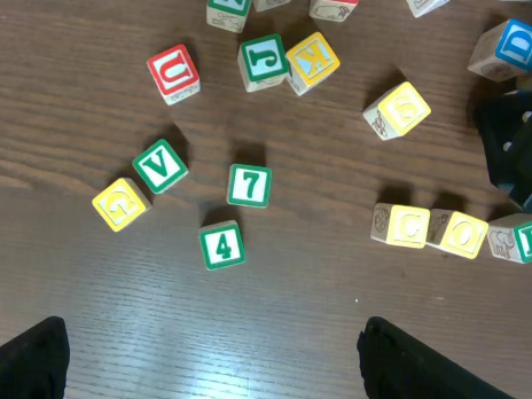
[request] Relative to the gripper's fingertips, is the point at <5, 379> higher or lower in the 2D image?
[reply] Lower
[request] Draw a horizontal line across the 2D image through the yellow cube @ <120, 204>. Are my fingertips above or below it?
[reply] Below
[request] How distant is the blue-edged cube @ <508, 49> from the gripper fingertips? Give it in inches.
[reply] 12.6 in
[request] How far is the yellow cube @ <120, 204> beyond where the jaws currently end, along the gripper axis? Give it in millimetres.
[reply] 178 mm
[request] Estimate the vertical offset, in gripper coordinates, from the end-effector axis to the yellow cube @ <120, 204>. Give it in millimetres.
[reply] Down: 48 mm
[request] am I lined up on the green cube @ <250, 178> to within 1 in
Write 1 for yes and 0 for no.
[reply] 0
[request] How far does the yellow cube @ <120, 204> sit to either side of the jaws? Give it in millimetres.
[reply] Left: 67 mm
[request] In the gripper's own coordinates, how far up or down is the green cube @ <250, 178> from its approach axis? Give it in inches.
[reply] Down: 1.2 in
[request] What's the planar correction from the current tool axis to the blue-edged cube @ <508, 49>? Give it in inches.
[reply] Right: 8.6 in, up: 2.2 in
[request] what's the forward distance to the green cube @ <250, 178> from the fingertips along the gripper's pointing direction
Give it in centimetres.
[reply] 18.6 cm
